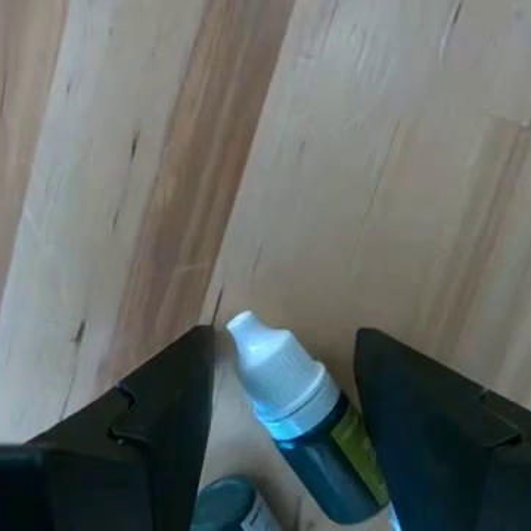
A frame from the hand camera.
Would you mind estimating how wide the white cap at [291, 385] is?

roughly 1.5 centimeters

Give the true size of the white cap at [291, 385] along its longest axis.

roughly 2.8 centimeters

